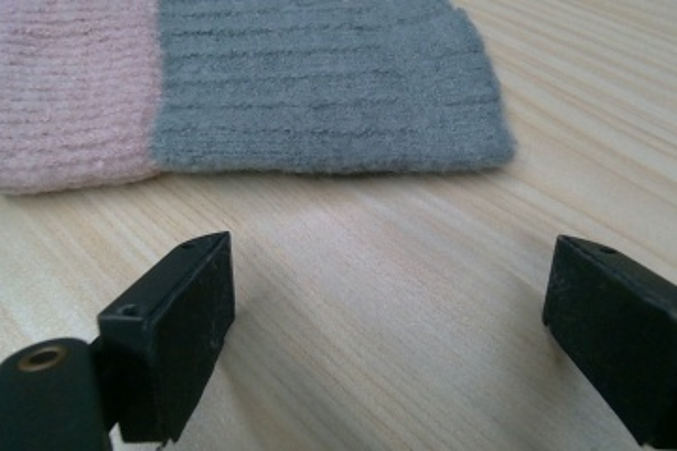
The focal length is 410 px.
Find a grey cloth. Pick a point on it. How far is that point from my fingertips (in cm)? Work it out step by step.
Where the fingertips would meet: pixel (381, 249), depth ~ 11.2 cm
Grey cloth: pixel (337, 87), depth ~ 14.2 cm
Forward = object depth - fingertip depth = 14.2 - 11.2 = 3.0 cm
Right of the fingertips ~ -1.3 cm
Down from the fingertips ~ -5.4 cm
Straight-line distance = sqrt(forward**2 + right**2 + down**2) = sqrt(3.0**2 + (-1.3)**2 + (-5.4)**2) = 6.3 cm
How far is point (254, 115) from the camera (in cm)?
13.6
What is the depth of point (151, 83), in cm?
14.4
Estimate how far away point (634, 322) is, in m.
0.07
